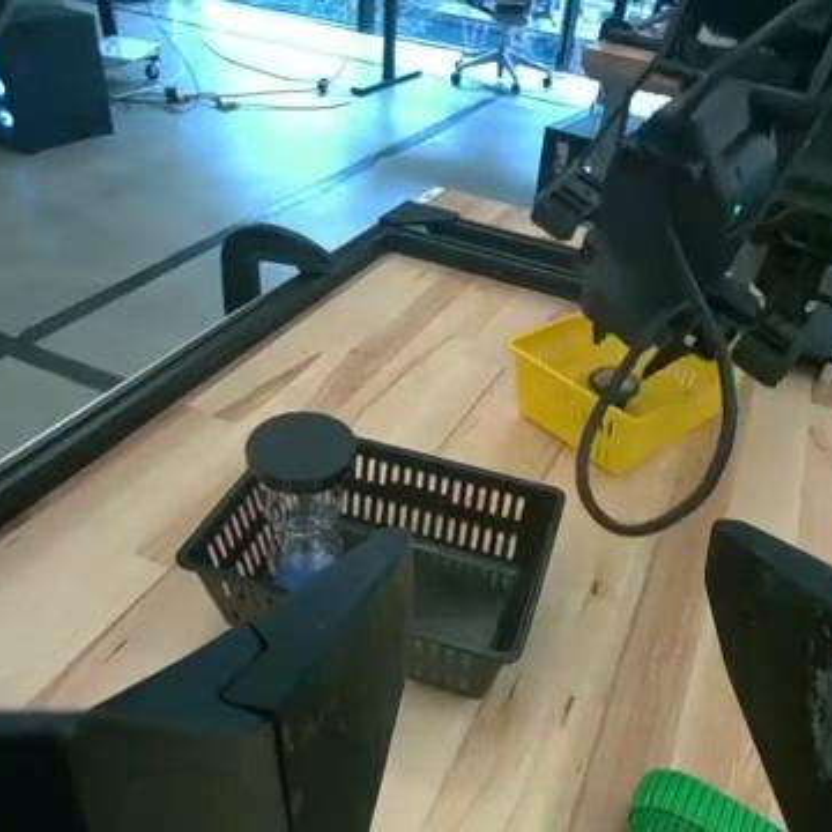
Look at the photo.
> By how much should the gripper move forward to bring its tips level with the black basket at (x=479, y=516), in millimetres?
Close to 262 mm.
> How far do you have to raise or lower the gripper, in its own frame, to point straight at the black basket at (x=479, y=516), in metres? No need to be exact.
Move the gripper 0.13 m down.
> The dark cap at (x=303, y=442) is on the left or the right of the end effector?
It's left for the dark cap at (x=303, y=442).
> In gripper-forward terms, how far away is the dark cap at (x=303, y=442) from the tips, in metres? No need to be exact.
Around 0.20 m forward.
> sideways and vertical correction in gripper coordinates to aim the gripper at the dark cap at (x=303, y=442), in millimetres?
It's 95 mm left and 61 mm down.
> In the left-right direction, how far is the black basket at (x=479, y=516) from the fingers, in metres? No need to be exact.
About 0.02 m left.
